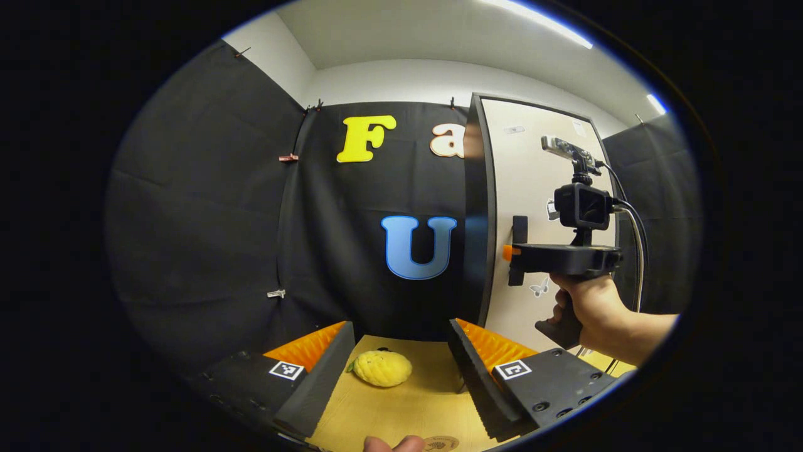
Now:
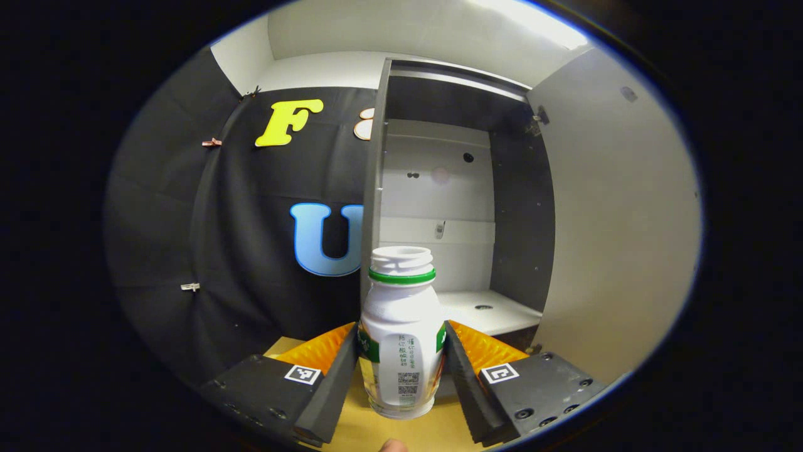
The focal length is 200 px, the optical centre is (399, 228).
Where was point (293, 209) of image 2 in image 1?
[384, 222]
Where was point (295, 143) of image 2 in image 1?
[377, 159]
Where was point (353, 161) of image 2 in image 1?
[434, 176]
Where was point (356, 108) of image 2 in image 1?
[428, 125]
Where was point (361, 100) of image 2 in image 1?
[429, 116]
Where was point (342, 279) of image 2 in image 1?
[429, 282]
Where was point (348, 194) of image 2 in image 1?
[433, 207]
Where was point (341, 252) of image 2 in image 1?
[428, 258]
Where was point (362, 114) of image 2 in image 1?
[434, 130]
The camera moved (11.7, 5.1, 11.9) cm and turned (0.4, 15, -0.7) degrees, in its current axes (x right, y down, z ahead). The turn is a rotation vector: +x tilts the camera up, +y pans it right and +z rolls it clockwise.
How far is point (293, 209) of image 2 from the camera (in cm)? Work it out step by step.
Match in image 1: (384, 222)
Lens distortion: too large to triangulate
Depth by eye ~ 66.6 cm
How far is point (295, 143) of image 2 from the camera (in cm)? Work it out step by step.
Match in image 1: (377, 159)
Lens distortion: too large to triangulate
Depth by eye ~ 68.0 cm
